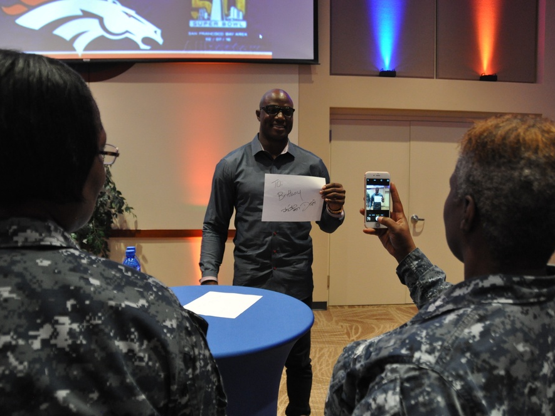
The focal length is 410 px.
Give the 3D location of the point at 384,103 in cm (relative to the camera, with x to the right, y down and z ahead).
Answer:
(108, -106, 418)

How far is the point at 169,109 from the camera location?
4.01 meters

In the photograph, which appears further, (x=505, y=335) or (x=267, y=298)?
(x=267, y=298)

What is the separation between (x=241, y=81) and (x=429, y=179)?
226 cm

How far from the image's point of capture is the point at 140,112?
13.1 ft

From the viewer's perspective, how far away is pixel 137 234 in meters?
4.05

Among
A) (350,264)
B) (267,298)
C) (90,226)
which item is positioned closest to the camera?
(267,298)

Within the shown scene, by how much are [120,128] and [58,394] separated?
3.82 metres

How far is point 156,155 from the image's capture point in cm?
404

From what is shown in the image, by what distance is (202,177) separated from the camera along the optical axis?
4066 millimetres

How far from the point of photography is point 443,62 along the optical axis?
14.1 feet

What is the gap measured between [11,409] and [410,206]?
4.37m

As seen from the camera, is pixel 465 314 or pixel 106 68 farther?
pixel 106 68

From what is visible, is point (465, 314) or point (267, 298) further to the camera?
point (267, 298)

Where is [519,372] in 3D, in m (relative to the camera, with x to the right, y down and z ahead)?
(0.33, 0.22, 0.56)

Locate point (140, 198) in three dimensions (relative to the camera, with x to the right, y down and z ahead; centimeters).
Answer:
(-133, -9, 404)

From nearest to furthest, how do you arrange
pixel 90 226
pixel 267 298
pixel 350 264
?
pixel 267 298, pixel 90 226, pixel 350 264

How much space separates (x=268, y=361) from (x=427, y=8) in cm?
416

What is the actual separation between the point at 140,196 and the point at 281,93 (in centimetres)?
240

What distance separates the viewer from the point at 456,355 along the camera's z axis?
55 centimetres

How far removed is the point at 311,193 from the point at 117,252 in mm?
2782

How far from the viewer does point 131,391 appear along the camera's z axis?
0.57m

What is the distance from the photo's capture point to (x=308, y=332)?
6.33 feet
